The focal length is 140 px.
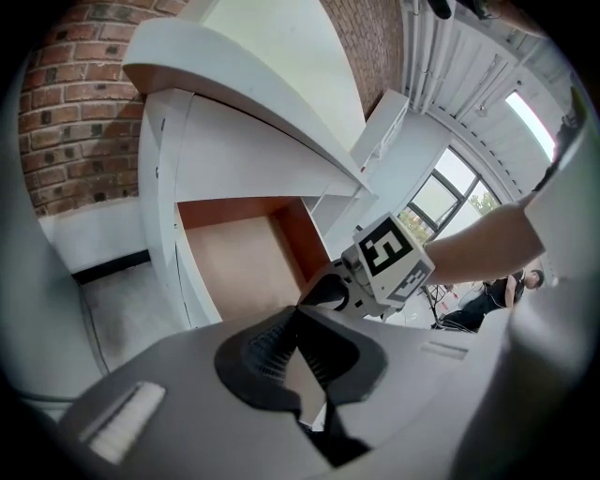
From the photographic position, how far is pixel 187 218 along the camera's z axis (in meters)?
0.183

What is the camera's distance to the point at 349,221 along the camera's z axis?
166.2 cm

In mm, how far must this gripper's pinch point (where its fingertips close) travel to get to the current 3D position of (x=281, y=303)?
226

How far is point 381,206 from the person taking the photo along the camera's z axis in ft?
8.099

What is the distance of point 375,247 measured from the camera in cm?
15.2

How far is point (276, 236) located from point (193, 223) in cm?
20.1

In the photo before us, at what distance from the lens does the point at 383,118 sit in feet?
3.630

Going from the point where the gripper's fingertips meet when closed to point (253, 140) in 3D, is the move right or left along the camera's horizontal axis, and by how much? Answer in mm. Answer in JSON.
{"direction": "left", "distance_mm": 43}

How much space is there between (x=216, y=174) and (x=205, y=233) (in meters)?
0.168

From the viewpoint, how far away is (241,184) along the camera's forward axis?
13.1cm

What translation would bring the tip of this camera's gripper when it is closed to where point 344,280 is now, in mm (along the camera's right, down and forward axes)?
(62, 8, 83)

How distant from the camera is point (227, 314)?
219mm

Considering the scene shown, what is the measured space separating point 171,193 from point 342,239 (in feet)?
6.009

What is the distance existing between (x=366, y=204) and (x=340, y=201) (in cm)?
91.2

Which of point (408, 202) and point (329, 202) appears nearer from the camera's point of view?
point (329, 202)

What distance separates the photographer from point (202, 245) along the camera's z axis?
22.2cm

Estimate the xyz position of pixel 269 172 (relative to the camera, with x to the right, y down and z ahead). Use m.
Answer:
(-0.029, -0.073, 0.149)

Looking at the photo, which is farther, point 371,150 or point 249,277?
point 371,150

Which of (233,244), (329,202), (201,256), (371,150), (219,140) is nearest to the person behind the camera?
(219,140)

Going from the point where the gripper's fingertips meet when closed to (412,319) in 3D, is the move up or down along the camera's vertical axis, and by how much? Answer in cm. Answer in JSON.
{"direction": "down", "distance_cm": 105.8}

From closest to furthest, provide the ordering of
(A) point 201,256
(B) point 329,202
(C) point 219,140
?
1. (C) point 219,140
2. (A) point 201,256
3. (B) point 329,202

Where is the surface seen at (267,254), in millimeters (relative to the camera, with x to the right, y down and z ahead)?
(-66, 39, 328)

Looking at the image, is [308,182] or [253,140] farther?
[308,182]

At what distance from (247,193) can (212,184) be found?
4.4 centimetres

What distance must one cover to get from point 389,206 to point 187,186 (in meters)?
3.024

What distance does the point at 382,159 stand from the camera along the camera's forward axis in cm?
220.7

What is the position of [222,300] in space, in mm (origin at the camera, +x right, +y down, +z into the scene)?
(-129, 110, 221)
